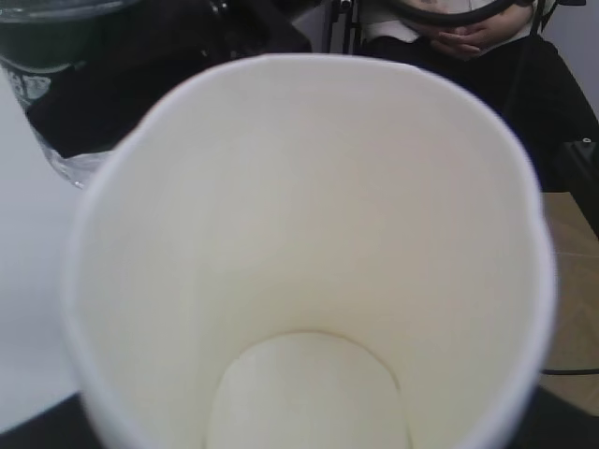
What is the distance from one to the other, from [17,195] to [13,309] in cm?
12.6

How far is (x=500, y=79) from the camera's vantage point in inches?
47.12

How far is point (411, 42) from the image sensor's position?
1236mm

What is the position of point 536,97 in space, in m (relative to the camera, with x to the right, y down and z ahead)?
(0.598, -0.281, 1.170)

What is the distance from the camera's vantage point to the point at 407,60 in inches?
46.85

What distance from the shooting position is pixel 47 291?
296mm

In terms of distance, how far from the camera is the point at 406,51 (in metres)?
1.211

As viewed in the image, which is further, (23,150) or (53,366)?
(23,150)

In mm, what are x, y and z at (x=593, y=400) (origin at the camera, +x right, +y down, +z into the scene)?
(690, 449, 1085)

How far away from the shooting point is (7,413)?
0.765 feet

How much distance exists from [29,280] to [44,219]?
6.6 cm

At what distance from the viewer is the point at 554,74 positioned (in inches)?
48.56

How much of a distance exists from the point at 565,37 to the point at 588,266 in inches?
27.60

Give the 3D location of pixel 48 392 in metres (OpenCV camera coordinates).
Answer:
(-0.131, 0.096, 0.243)

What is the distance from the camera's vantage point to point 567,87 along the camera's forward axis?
1199mm

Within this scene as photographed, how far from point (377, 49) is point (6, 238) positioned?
3.603 ft

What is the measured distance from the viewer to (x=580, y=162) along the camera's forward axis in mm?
404

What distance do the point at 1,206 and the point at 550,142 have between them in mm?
1181
